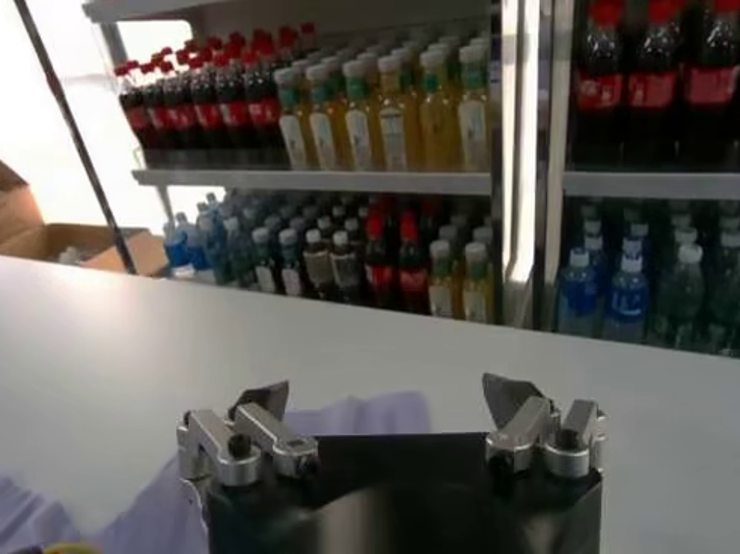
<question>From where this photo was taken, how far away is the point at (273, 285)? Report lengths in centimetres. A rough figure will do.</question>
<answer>119cm</answer>
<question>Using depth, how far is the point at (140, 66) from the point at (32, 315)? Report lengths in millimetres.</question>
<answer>786mm</answer>
